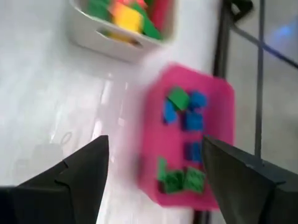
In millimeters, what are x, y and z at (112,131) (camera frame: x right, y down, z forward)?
(-54, 28, 295)

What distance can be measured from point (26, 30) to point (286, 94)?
2.301 meters

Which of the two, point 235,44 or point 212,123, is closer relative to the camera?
point 212,123

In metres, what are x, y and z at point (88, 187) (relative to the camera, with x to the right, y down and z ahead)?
(-0.022, 0.028, 0.073)

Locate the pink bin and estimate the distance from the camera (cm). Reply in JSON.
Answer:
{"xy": [189, 134], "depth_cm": 35.2}

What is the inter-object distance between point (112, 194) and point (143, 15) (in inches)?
9.91

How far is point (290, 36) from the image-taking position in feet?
7.427

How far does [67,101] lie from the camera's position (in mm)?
273

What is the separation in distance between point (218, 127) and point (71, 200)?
0.307 metres

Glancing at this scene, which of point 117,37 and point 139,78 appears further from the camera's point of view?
point 139,78

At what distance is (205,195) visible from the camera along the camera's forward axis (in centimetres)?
31.5

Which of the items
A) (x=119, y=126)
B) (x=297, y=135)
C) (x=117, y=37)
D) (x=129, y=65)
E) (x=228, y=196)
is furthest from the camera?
(x=297, y=135)

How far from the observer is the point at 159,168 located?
291 millimetres

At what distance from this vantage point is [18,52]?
25.4cm

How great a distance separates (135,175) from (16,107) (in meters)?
0.187

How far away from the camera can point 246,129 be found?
65.75 inches

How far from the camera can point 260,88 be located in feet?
6.092

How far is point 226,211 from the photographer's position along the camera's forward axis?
0.278 feet
